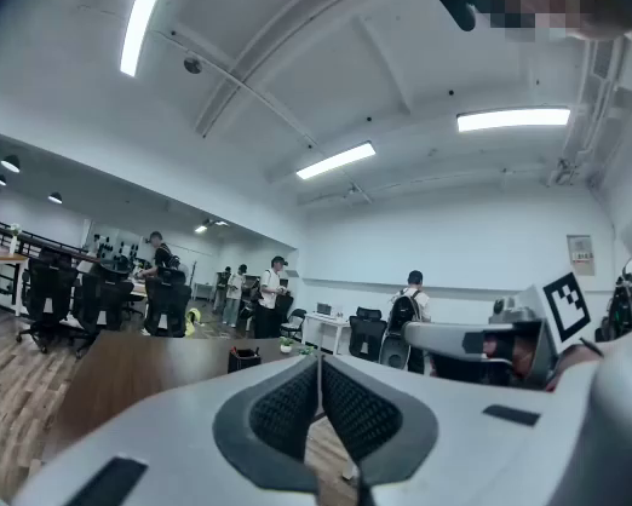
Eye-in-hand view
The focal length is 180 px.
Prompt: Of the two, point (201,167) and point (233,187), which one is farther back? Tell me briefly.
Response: My answer is point (233,187).

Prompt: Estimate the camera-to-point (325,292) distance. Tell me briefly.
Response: Looks like 373 centimetres.

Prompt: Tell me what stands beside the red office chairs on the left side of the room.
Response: The office chairs on the left are black, not red, and a person in dark clothing stands beside them.

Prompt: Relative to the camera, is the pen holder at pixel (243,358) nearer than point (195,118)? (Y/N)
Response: Y

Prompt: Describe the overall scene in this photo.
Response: A wide-angle view from a gripper shows a white-walled room with bright ceiling lights and a wood-look floor. A brown table with a dark container on it is nearby, with black office chairs around the room. Several people stand in the background, some wearing dark caps.

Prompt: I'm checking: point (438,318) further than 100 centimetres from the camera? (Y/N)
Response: Y

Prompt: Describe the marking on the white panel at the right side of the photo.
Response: It has a black square outline with a blocky black shape inside, like a fiducial marker.

